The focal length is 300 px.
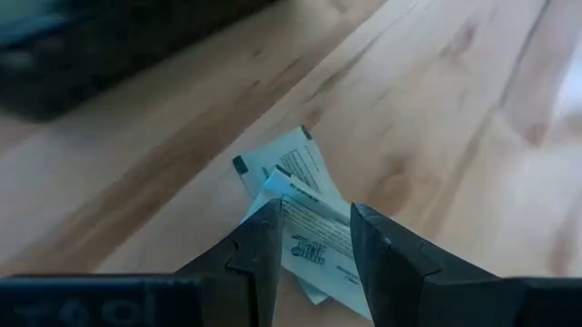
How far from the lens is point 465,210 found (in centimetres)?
15.1

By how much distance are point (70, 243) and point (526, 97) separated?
26.3 centimetres

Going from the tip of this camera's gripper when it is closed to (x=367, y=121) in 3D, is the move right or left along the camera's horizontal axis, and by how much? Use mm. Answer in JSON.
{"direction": "right", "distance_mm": 26}

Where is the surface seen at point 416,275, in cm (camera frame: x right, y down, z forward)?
(2.6, 2.3, 6.3)

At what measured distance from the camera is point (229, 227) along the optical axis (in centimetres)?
10.8

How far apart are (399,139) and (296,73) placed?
0.061 meters

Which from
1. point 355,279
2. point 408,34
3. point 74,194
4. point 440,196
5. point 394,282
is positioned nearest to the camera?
point 394,282

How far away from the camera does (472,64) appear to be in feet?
0.612

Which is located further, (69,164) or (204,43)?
(204,43)

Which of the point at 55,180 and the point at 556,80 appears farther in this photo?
the point at 556,80

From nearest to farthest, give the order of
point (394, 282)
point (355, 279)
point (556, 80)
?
point (394, 282), point (355, 279), point (556, 80)

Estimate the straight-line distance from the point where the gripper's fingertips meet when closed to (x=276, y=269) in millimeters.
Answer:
27

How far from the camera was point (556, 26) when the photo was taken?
24.0 centimetres

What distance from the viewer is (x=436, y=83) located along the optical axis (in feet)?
0.557

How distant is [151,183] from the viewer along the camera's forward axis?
0.103 m

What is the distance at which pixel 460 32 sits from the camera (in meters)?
0.191

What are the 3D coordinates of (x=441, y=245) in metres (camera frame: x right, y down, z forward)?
(0.071, 0.038, 0.140)

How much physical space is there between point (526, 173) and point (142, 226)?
208 mm

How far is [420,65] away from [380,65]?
1.15 inches

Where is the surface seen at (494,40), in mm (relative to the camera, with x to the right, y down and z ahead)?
(140, -88, 203)

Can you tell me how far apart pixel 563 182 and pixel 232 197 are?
212 millimetres

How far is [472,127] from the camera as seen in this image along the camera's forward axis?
171 millimetres

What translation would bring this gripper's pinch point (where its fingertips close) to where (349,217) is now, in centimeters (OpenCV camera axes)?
(1.4, 0.2, 1.4)

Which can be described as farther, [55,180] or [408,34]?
[408,34]

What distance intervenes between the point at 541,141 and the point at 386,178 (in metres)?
0.133

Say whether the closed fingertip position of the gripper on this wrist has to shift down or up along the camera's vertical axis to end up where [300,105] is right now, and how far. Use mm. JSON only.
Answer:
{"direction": "up", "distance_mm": 46}

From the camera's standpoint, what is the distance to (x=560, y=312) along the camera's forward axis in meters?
0.037
